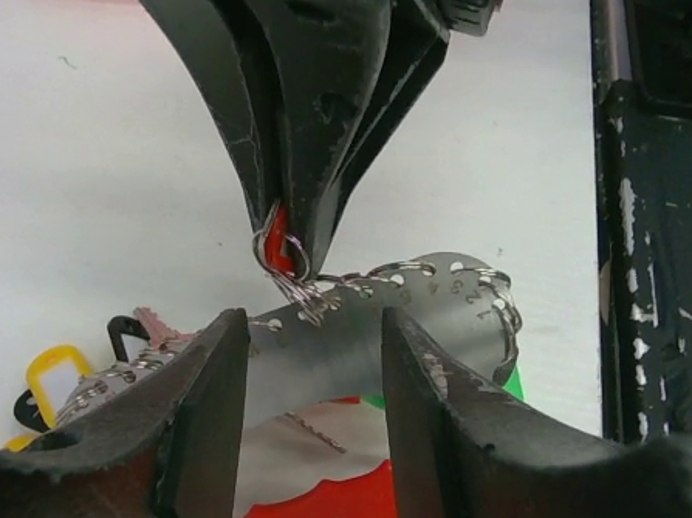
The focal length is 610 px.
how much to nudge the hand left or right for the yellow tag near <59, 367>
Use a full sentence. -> The TCP must translate sideways to align with the yellow tag near <59, 367>, by 10.2 centimetres to the left.
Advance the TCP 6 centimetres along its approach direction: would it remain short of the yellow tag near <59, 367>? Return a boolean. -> False
